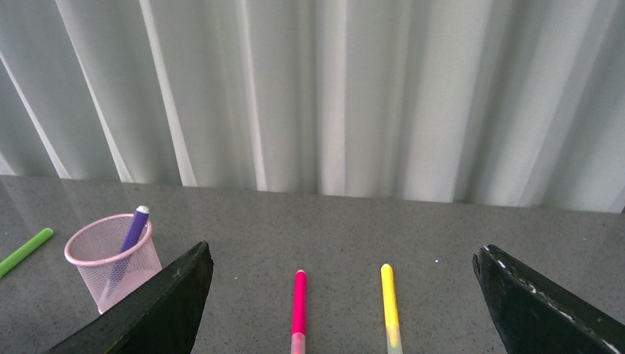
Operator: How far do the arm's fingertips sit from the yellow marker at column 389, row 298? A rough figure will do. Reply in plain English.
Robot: The yellow marker at column 389, row 298 lies roughly 0.33 meters from the fingertips.
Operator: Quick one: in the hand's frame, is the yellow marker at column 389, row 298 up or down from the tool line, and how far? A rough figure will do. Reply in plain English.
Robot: The gripper's vertical error to the yellow marker at column 389, row 298, expressed in its own frame, is 0.25 meters down.
